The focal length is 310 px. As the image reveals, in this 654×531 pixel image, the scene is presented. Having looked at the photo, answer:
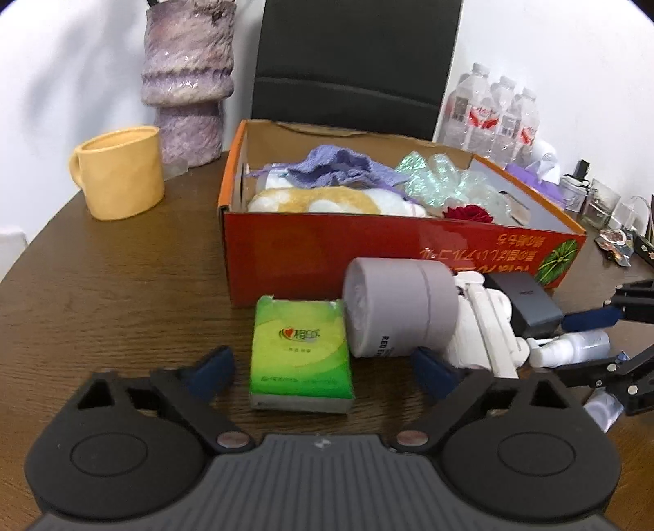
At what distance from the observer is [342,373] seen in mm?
137

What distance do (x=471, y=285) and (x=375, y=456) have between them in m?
0.164

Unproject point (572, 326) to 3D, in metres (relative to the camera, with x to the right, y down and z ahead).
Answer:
(0.213, 0.043, 0.195)

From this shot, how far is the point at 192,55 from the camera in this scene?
0.866ft

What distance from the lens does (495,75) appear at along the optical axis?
420mm

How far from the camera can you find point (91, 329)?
0.151 m

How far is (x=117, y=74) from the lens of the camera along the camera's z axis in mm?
331

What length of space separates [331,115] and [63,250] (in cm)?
34.0

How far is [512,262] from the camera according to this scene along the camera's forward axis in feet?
0.690

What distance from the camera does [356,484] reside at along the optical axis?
4.6 cm

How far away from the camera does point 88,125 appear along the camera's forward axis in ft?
1.203

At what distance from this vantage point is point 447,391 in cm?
10.5

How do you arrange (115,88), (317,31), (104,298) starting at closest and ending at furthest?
1. (104,298)
2. (317,31)
3. (115,88)

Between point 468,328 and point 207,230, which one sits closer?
point 468,328

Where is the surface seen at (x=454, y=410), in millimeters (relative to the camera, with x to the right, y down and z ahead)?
(34, 35, 69)

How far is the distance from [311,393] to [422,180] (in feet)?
0.911

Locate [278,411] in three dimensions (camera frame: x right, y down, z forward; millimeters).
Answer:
(-22, 66, 137)

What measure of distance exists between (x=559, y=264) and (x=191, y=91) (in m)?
0.444

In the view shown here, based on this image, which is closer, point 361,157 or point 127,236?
point 361,157

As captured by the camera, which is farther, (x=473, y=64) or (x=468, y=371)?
(x=473, y=64)

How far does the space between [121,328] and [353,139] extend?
315 millimetres

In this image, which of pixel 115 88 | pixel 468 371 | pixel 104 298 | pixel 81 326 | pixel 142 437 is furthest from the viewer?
pixel 115 88

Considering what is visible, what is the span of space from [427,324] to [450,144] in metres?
0.469
